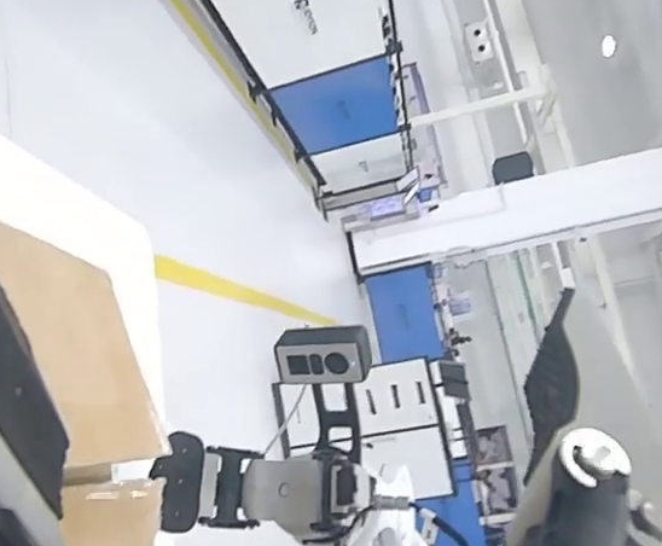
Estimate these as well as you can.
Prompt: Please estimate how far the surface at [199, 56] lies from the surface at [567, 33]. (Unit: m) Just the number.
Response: 4.38

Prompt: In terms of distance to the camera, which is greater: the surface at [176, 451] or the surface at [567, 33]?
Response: surface at [567, 33]

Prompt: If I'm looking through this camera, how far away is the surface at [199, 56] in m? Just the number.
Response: 3.20

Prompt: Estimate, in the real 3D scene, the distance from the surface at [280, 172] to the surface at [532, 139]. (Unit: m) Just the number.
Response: 3.01

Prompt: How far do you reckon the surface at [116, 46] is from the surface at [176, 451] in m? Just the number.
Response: 2.25

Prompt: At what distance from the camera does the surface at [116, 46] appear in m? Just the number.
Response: 2.21

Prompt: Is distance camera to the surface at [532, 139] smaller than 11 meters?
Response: Yes

